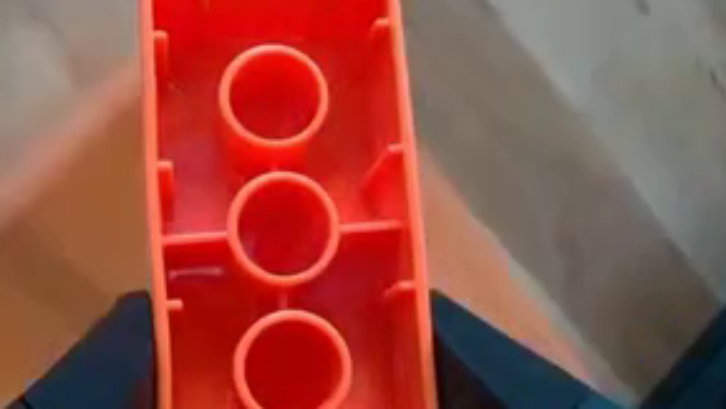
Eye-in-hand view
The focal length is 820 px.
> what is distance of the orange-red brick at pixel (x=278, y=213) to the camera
9.9 cm from the camera.
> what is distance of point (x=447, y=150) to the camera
24.6 cm from the camera.
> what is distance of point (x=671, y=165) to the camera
28.8 cm from the camera.
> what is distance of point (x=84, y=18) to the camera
18.8 cm from the camera.
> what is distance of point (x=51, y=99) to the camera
18.9 cm from the camera.
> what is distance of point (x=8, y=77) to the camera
18.3 cm from the camera.
